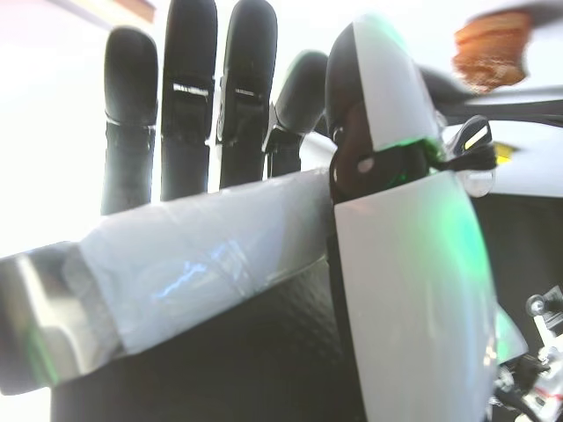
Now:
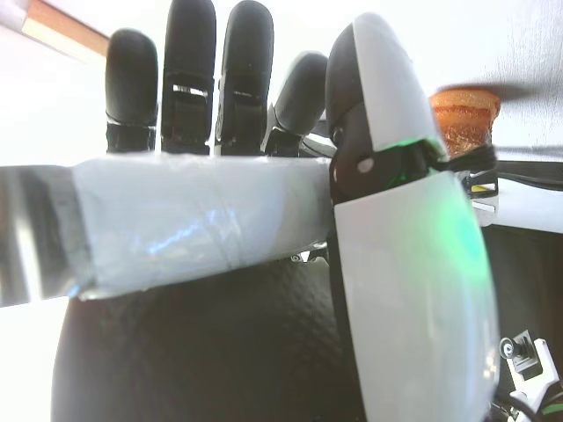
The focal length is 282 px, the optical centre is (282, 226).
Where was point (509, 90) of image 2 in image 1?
[540, 11]
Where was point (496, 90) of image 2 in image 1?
[527, 13]
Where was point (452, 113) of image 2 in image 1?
[481, 40]
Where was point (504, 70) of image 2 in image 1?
out of view
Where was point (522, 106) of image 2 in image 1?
[553, 30]
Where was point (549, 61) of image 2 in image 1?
out of view
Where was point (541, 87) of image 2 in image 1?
out of view
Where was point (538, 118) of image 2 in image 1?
out of view
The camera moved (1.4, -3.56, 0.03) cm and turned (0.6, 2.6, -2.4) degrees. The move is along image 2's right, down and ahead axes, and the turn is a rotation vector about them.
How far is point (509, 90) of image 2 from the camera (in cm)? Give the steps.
In image 1: (540, 11)
Lens distortion: too large to triangulate
Estimated depth ≈ 14.8 cm
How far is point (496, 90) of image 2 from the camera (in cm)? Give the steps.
In image 1: (527, 13)
Lens distortion: too large to triangulate
Estimated depth ≈ 15.1 cm
